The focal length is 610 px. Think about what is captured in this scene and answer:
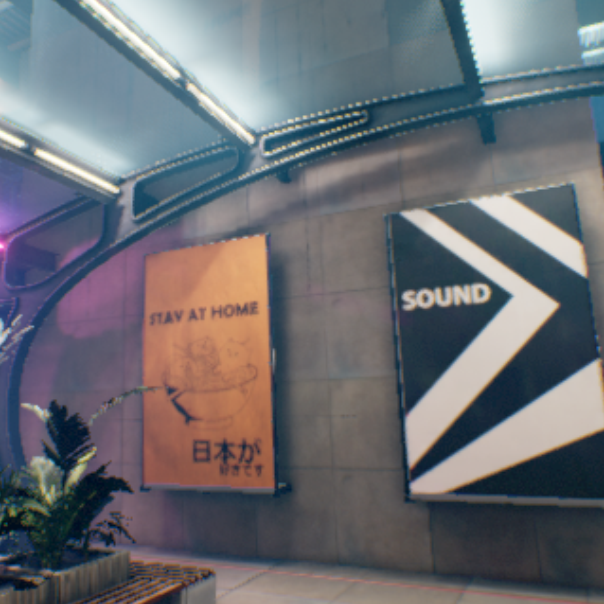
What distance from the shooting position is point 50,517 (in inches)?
263

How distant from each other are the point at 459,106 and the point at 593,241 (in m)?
2.88

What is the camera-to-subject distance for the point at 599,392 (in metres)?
8.53

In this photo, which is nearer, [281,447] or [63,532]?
[63,532]

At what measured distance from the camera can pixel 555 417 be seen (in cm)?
867

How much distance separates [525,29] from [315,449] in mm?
7945

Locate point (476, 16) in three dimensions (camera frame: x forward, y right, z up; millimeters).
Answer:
(10793, 2978, 5007)

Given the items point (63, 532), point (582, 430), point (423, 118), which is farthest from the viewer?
point (423, 118)

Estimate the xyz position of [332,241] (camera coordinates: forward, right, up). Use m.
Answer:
(11.15, 0.50, 1.12)

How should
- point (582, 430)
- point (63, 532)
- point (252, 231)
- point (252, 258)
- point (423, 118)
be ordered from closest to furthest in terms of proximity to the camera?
point (63, 532)
point (582, 430)
point (423, 118)
point (252, 258)
point (252, 231)

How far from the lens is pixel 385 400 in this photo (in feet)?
34.1

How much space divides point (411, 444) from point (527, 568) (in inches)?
93.7

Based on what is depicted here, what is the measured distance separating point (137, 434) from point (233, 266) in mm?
4130

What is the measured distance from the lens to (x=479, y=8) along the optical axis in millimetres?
10795

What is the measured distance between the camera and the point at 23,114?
20.4 m

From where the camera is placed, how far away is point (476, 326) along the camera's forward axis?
9207 millimetres

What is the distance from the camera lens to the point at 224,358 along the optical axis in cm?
1063

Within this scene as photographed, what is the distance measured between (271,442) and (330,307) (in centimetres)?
259

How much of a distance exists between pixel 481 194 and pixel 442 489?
15.5ft

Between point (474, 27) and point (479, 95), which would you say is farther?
point (474, 27)

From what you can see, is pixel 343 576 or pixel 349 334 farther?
pixel 349 334

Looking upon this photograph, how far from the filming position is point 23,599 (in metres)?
5.54

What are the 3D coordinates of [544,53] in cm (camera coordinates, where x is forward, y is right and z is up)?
(1029, 391, 409)
